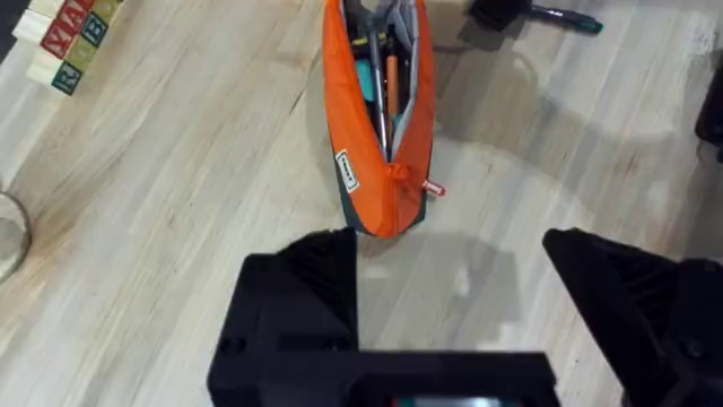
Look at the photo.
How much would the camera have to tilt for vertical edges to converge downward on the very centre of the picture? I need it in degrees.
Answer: 11
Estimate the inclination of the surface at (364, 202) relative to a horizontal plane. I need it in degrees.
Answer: 68
